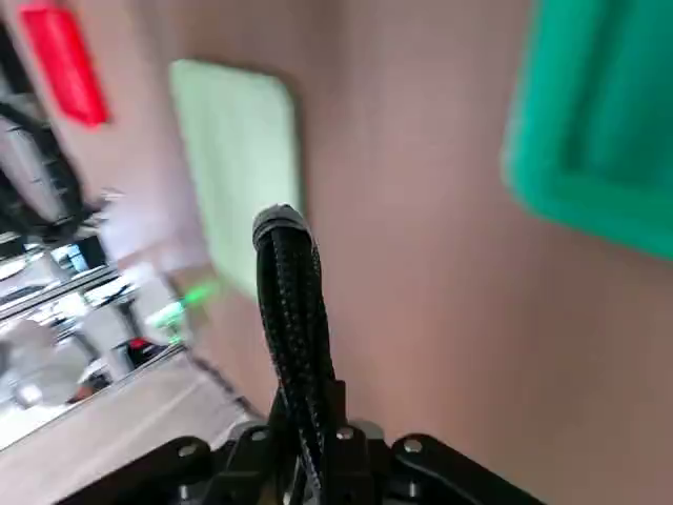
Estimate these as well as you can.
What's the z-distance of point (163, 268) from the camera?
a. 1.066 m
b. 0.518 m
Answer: a
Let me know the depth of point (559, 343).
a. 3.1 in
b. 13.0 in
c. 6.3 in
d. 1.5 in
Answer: b
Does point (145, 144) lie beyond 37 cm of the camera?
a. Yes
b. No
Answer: a
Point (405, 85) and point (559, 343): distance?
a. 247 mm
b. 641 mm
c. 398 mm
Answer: a
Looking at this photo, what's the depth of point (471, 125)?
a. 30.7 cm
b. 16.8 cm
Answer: a
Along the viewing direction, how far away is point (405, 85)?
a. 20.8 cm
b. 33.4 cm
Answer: b
